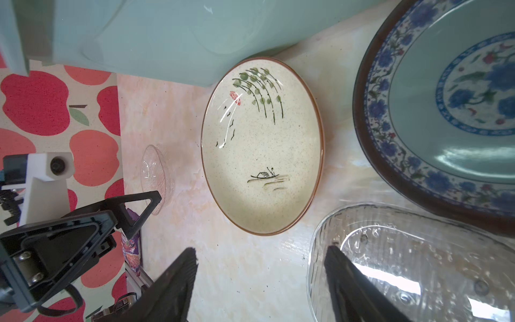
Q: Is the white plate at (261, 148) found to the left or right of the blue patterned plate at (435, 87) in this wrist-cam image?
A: Left
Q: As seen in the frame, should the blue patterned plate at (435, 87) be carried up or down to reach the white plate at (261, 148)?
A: Down
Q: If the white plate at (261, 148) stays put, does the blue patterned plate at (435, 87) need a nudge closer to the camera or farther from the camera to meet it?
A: Farther
